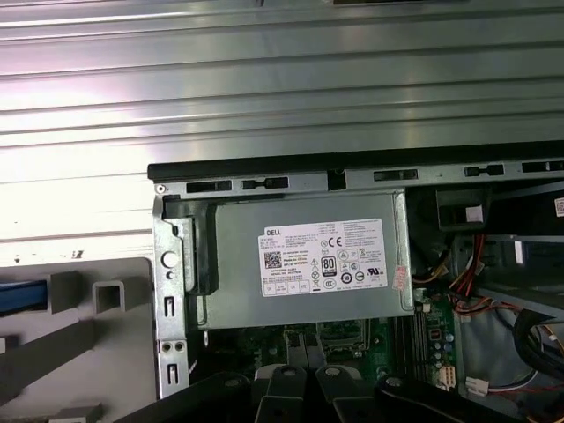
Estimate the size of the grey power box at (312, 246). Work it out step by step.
Real size: about 15.1 cm
Edge pixels: (157, 258), (407, 239)
Size in pixels = sqrt((407 - 157)^2 + (258 - 239)^2) = 251 px
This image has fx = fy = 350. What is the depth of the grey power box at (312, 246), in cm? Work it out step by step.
Depth = focal length * real size / size in pixels = 350 * 15.1 / 251 = 21.1 cm
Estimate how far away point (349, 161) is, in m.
0.207
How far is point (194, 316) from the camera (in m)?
0.209
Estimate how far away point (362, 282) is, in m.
0.215
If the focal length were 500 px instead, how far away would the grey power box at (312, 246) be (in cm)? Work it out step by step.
Depth = focal length * real size / size in pixels = 500 * 15.1 / 251 = 30.1 cm
